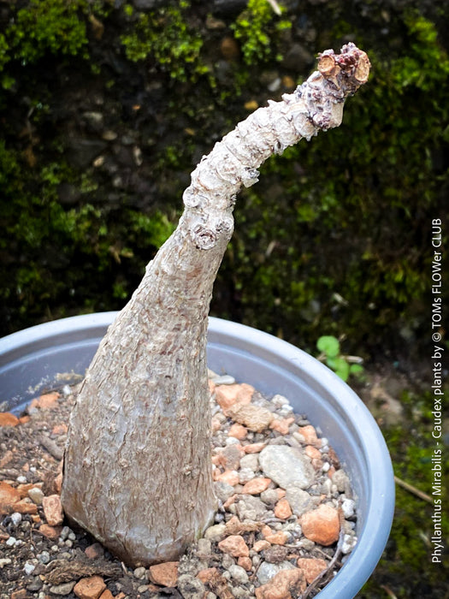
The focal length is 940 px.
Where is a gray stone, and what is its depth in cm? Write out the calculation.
Pixel: (286, 465)
Edge pixels: (260, 453), (313, 479)
Size in pixels = sqrt((313 - 260)**2 + (479 - 453)**2) = 59 px
Real size ~ 2.1 cm
Depth = focal length * real size / size in pixels = 940 * 2.1 / 59 = 33.5 cm
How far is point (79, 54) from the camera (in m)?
0.387
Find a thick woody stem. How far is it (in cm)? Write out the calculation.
Pixel: (168, 347)
Edge pixels: (100, 540), (327, 52)
Size in pixels = sqrt((327 - 100)**2 + (540 - 52)**2) = 538 px
Real size ~ 15.6 cm
Depth = focal length * real size / size in pixels = 940 * 15.6 / 538 = 27.3 cm
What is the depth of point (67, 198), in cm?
41.5
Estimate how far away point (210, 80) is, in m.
0.407
